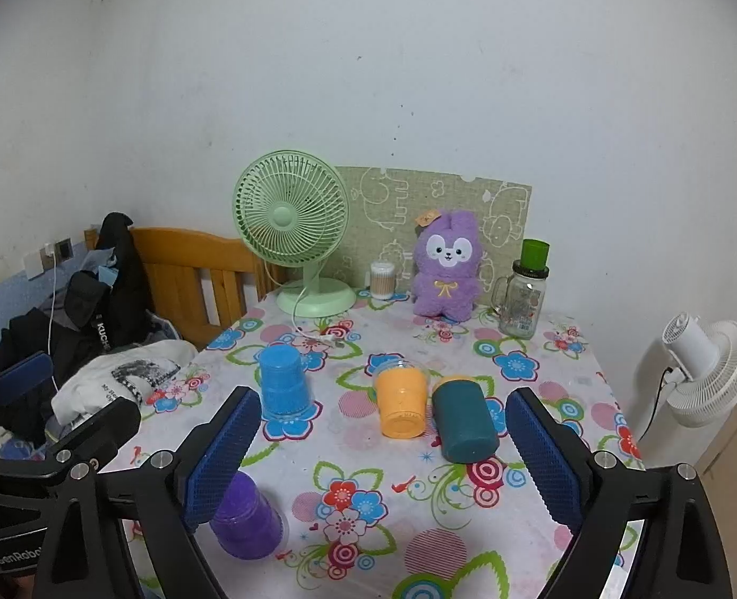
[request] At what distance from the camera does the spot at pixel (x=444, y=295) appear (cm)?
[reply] 63 centimetres
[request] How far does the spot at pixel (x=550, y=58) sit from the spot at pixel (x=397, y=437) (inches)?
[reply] 30 inches
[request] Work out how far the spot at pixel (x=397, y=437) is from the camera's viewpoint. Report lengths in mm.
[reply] 371 millimetres
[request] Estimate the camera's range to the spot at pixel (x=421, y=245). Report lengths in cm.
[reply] 65 centimetres
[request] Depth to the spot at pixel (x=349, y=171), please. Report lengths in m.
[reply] 0.69 metres
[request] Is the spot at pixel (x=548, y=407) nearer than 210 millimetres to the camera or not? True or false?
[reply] False
